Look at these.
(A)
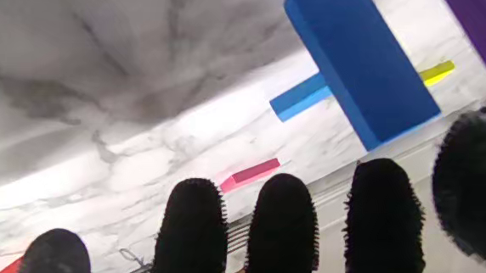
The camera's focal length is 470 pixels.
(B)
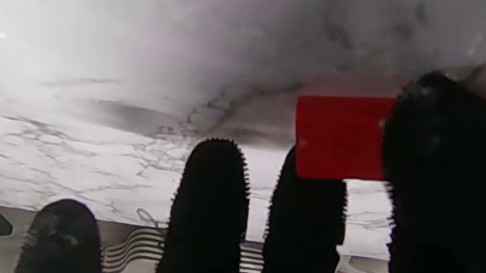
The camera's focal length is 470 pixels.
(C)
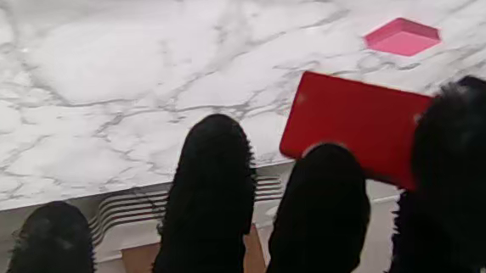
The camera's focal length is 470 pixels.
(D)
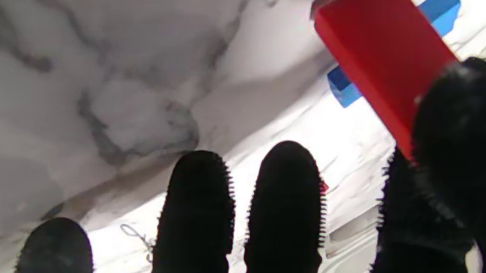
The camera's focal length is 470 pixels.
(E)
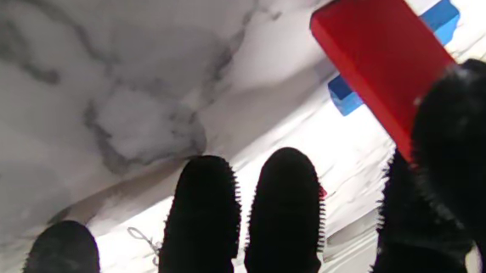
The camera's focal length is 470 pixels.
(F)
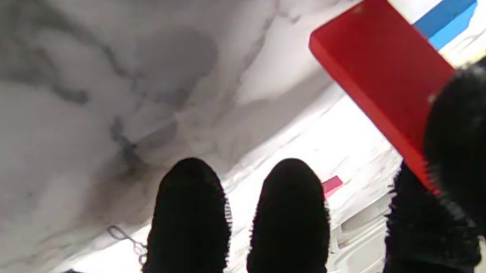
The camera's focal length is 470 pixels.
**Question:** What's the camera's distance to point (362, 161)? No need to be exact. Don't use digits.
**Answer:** Twenty-nine centimetres

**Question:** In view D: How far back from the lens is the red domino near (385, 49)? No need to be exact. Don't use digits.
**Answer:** Eleven centimetres

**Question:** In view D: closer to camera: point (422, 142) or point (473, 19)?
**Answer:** Point (422, 142)

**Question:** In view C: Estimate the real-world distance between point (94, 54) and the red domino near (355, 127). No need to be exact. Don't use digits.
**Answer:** Eleven centimetres

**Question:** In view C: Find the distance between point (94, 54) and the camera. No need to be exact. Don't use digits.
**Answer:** Eighteen centimetres

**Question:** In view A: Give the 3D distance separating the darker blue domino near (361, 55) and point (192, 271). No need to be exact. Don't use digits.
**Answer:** Six centimetres

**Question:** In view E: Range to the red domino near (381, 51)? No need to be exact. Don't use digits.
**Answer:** Ten centimetres

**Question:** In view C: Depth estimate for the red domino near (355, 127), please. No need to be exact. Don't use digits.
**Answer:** Eleven centimetres

